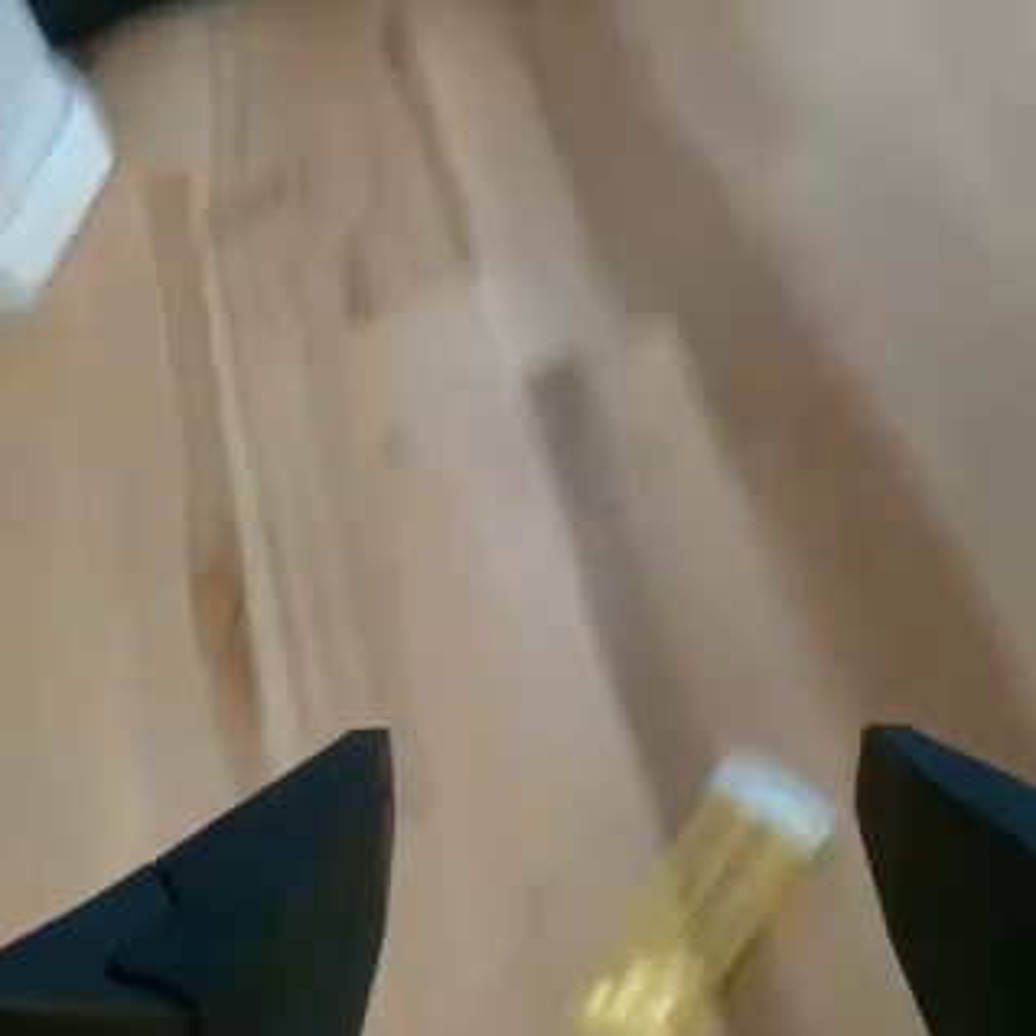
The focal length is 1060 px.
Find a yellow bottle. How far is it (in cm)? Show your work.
Position in the image: (702, 910)
Opposite edges: (652, 883), (747, 947)
Size in pixels = √((747 - 652)² + (947 - 883)²) = 115 px
Real size ≈ 2.4 cm
Distance = focal length · real size / size in pixels = 1060 · 2.4 / 115 = 22.1 cm
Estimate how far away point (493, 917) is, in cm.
23.6
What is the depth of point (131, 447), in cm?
31.5
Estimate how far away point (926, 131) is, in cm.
30.4
